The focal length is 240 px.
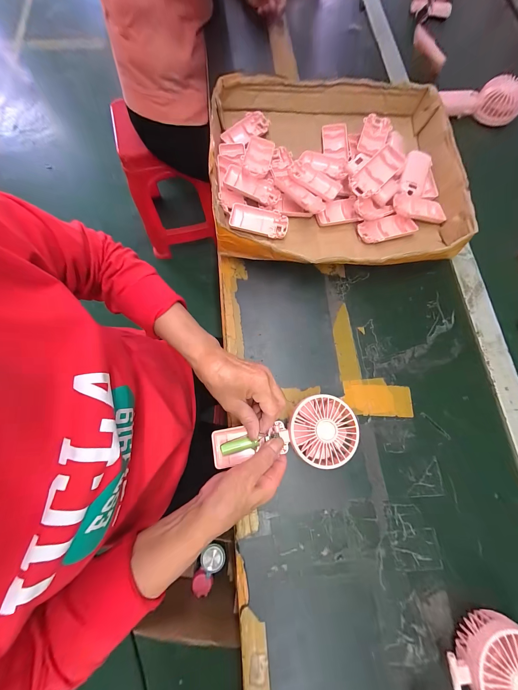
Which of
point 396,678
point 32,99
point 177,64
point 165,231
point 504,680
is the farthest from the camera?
point 32,99

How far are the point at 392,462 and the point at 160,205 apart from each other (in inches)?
55.25

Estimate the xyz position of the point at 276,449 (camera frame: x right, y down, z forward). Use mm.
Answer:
(21, 127, 296)

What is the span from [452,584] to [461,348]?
311mm

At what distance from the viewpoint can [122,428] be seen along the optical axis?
24.6 cm

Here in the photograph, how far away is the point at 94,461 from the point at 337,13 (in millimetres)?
1027

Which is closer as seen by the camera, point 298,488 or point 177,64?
point 298,488

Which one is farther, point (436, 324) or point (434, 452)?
point (436, 324)

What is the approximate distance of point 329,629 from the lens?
0.286m

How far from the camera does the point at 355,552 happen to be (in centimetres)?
30.8

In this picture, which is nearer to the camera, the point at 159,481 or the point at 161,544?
the point at 161,544

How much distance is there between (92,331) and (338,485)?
0.346 meters

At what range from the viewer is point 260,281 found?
1.317ft

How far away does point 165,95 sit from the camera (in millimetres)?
578

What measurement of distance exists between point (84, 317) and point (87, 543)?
203 millimetres

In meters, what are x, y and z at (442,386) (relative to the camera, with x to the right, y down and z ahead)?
(0.276, 0.063, 0.366)

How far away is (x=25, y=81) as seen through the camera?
61.96 inches

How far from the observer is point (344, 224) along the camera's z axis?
42.2cm

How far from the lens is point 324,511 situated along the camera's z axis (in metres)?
0.320

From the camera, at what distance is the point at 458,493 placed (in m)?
0.327

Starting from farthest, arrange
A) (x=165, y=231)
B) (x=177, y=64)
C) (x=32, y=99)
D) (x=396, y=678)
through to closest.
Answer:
(x=32, y=99), (x=165, y=231), (x=177, y=64), (x=396, y=678)

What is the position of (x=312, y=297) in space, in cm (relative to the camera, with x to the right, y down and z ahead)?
(8.8, -7.7, 39.7)

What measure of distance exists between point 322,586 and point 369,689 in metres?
0.108
